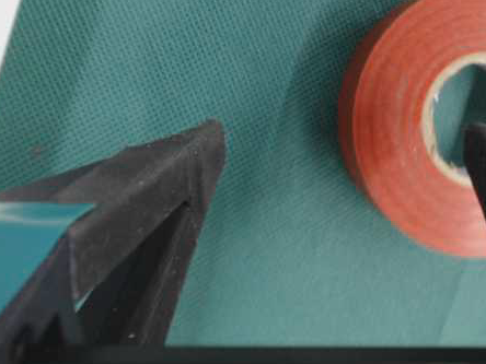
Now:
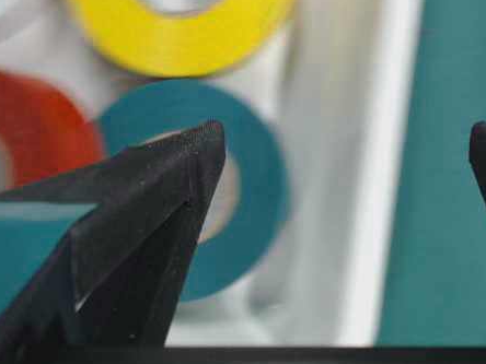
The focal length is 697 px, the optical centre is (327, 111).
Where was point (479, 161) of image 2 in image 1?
on the gripper
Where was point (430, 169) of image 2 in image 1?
hidden
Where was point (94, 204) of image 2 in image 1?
on the gripper
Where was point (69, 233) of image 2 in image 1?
on the gripper
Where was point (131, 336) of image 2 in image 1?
on the gripper
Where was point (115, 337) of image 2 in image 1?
on the gripper
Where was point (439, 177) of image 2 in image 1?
hidden
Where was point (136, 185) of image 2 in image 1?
on the gripper
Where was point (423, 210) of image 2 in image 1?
out of view
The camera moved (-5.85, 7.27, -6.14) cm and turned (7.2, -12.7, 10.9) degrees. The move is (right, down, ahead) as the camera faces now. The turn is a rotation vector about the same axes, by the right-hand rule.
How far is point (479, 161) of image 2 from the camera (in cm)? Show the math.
In image 1: it moves with the camera, so can't triangulate
Depth by eye ≈ 15.6 cm
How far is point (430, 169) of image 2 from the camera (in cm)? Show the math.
In image 1: hidden, so can't triangulate
Depth by eye ≈ 24.4 cm
